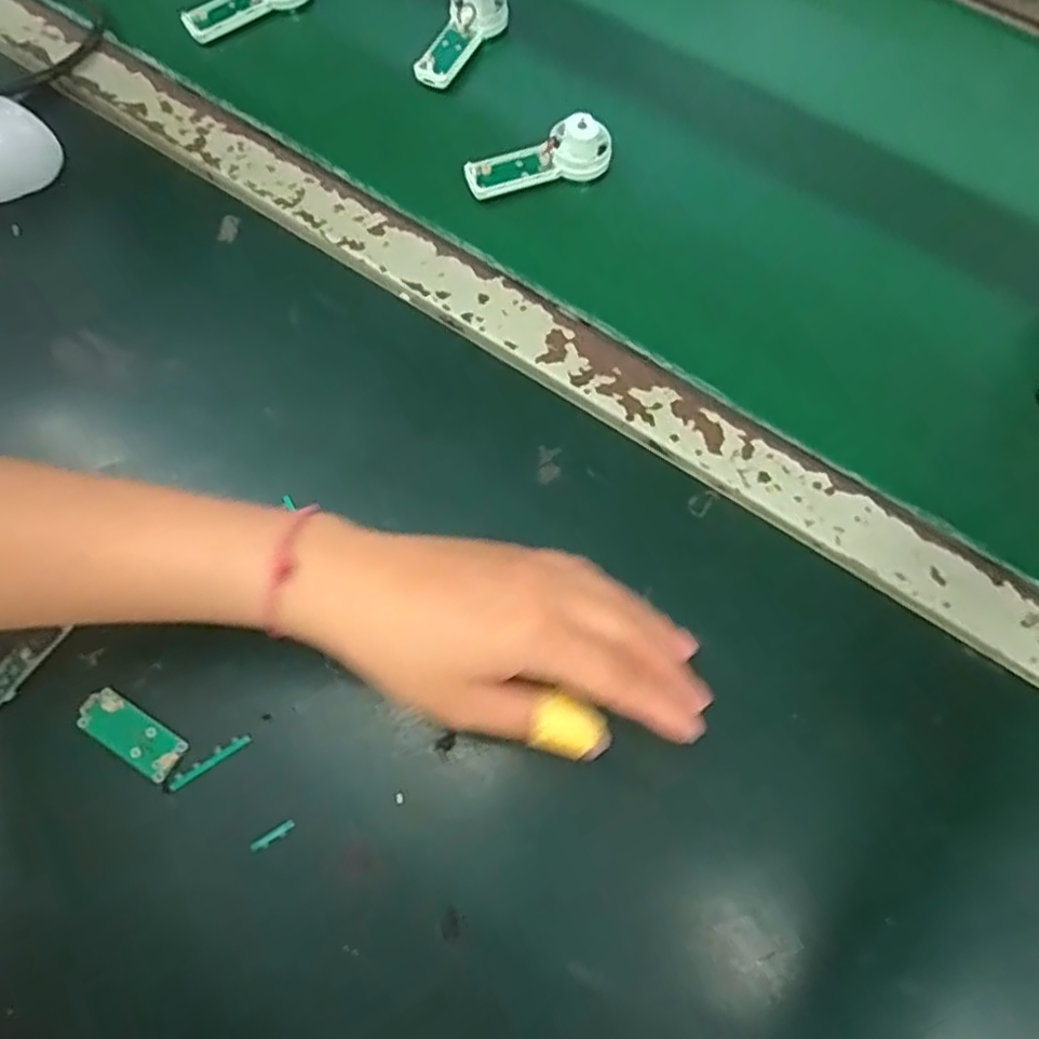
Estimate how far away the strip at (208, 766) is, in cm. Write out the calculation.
Opposite edges: (165, 790), (251, 736)
Physical size ≈ 4.5 cm
Apparent size = √((251 − 165)² + (790 − 736)²) = 102 px
Focal length ≈ 740 px
Distance from the camera = focal length × physical size ÷ apparent size = 740 × 4.5 ÷ 102 = 32.6 cm
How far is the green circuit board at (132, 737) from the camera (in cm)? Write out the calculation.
Opposite edges: (83, 702), (176, 768)
Physical size ≈ 5.1 cm
Apparent size = √((176 − 83)² + (768 − 702)²) = 114 px
Distance from the camera = focal length × physical size ÷ apparent size = 740 × 5.1 ÷ 114 = 33.1 cm
